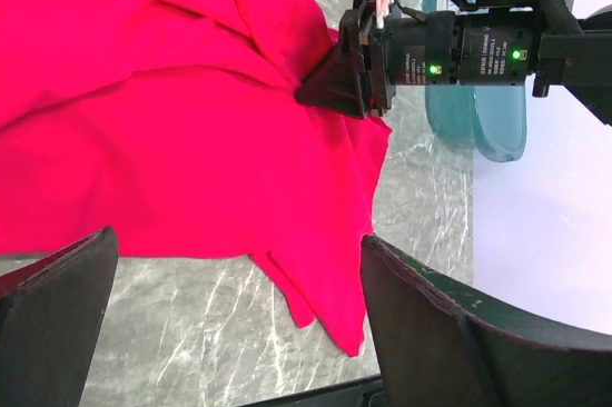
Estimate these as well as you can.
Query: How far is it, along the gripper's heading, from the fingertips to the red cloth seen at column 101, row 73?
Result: In the pointing direction, the distance still to close between the jaws and the red cloth is 6.4 inches.
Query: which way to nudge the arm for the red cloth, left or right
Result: For alignment with the red cloth, the direction of travel is left.
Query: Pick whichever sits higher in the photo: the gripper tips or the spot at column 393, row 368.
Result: In the photo, the gripper tips appear higher than the spot at column 393, row 368.
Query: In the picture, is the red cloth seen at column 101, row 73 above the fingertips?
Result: Yes.
